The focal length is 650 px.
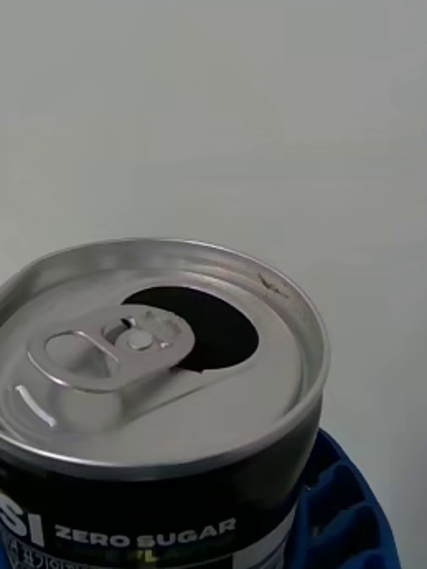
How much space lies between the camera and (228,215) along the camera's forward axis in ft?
0.82

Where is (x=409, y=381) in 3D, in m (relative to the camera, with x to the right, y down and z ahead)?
(0.060, 0.030, 0.212)

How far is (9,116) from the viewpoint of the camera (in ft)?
1.25

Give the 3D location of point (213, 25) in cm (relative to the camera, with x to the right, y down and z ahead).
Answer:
(0.0, -9.0, 21.9)

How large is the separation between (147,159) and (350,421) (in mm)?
134

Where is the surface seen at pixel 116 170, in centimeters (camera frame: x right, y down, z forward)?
(-4.6, -5.4, 30.4)

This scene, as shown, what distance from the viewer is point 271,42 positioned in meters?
0.20

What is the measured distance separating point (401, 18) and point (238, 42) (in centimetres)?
6.3

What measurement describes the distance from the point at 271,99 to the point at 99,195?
0.457ft

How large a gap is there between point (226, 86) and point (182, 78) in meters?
0.03

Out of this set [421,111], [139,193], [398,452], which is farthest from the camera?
[139,193]

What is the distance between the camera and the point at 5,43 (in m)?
0.35

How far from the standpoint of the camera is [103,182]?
0.32 m

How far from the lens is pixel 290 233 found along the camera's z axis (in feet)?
0.75

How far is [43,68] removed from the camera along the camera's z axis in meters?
0.33

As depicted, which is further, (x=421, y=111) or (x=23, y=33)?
(x=23, y=33)

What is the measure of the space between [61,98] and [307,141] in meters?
0.16

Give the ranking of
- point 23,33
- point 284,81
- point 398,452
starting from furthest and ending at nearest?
point 23,33 → point 398,452 → point 284,81

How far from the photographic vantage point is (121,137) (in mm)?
292

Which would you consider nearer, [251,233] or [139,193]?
[251,233]

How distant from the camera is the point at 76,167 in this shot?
1.102 ft

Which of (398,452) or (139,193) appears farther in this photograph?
(139,193)
